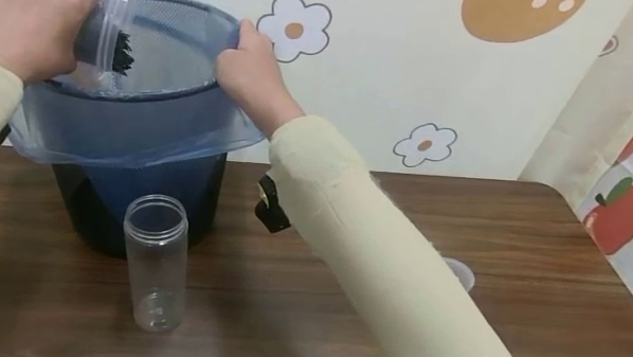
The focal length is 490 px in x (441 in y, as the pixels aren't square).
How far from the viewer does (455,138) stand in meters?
0.76

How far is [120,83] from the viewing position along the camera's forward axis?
0.55m

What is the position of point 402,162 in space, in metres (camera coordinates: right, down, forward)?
(0.128, -0.026, 0.786)

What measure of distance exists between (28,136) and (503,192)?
69.5cm

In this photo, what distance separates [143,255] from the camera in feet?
1.41

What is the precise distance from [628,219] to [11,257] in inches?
30.61

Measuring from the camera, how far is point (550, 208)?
0.82m

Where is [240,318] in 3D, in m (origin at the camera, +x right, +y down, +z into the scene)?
(-0.083, 0.171, 0.529)

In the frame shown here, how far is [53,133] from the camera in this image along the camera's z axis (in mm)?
417

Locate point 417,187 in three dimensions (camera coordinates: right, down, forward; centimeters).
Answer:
(15.2, 1.6, 80.2)

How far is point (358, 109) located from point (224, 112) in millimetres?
293

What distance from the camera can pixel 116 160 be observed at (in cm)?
42.9

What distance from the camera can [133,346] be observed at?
472mm

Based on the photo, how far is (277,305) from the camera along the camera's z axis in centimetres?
55.1

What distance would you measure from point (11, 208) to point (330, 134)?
1.576 ft

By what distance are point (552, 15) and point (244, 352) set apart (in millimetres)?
541

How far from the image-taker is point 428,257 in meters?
0.29
